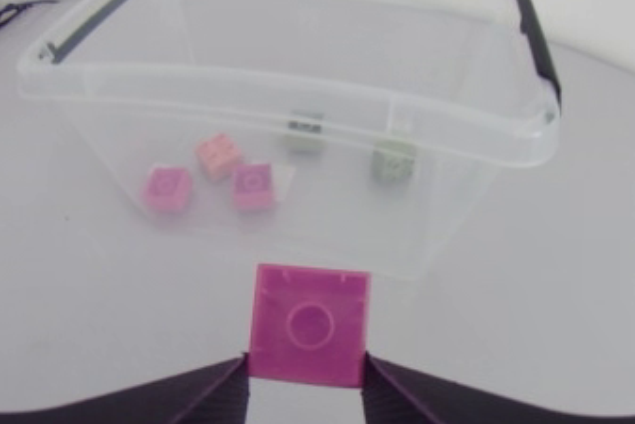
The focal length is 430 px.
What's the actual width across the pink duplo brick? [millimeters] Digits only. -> 29
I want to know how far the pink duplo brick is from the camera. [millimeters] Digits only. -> 110
